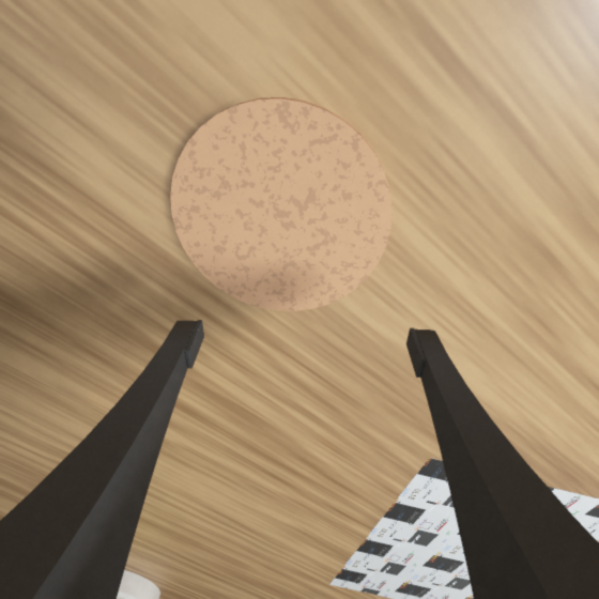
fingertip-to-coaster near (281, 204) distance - 57 mm
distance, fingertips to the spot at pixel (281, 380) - 100 mm
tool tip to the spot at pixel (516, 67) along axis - 50 mm
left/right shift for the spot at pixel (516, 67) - 64 mm right
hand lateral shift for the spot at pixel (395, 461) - 56 mm right
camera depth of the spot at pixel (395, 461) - 240 mm
